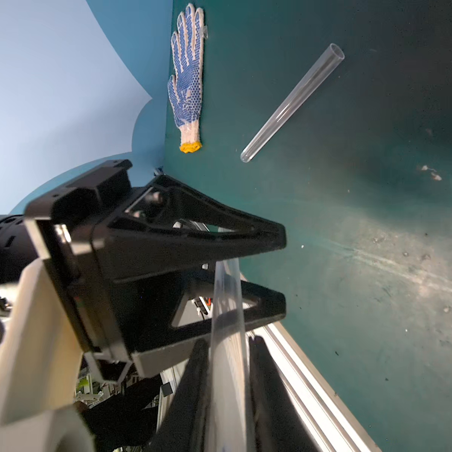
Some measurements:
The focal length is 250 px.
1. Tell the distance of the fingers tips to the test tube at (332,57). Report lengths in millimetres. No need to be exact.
221 mm.
